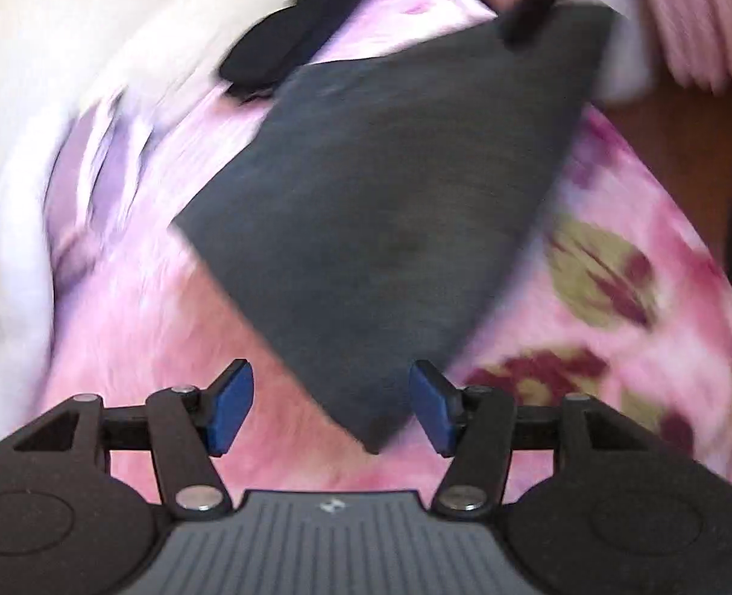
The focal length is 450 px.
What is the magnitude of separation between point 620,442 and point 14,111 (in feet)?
5.364

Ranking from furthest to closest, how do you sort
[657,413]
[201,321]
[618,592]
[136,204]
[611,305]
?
[136,204], [201,321], [611,305], [657,413], [618,592]

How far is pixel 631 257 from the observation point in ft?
0.589

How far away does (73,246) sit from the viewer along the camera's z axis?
77.3 centimetres

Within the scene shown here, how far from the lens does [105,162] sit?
0.837 m

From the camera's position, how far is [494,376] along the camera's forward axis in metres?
0.199

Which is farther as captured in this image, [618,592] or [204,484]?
[204,484]

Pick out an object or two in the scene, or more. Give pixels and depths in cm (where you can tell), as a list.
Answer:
- dark grey cloth (371, 213)
- pink floral bedspread (642, 298): 16.7 cm

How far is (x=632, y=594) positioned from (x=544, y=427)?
0.166ft

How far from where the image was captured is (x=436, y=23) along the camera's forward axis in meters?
0.407

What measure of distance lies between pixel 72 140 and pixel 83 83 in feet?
1.136

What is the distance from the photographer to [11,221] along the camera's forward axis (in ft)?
2.266

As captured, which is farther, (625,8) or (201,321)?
(625,8)

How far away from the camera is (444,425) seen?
9.8 centimetres

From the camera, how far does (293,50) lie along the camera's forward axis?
0.597m

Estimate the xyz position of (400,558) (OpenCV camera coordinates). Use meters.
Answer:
(0.005, 0.035, 0.053)

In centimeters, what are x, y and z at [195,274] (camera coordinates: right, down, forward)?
(-18.6, -2.3, 46.4)

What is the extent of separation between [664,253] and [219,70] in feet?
2.469
